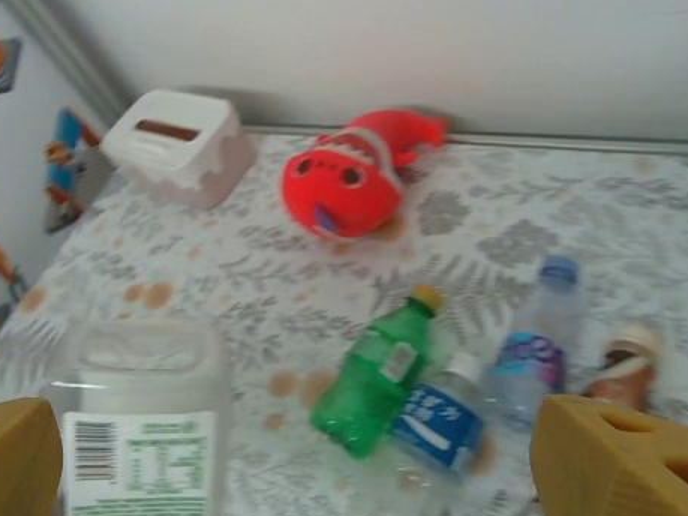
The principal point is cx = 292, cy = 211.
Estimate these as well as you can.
If the gripper's fingertips are the origin and the axes are the camera's (x right, y down, z forward), what are the barcode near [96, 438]'s coordinates in millimeters?
-69, 45, 111
Find the displacement vector from the gripper fingertips to the green bottle, in millimeters, with components along the camera axes, x right, y down, z forward.
52, 130, 391
Find x, y, z, in millimeters, such that the white label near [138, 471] is at the fingertip point plus (x, y, z) along the camera axes x right, y down, z forward.
-56, 60, 119
